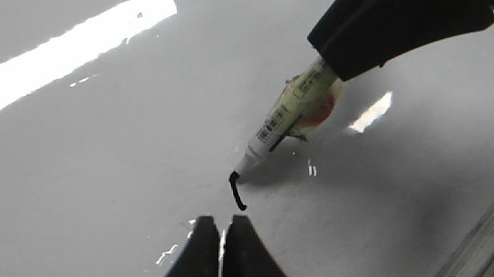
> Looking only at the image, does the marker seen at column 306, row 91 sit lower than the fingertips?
No.
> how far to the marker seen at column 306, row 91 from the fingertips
128 mm.
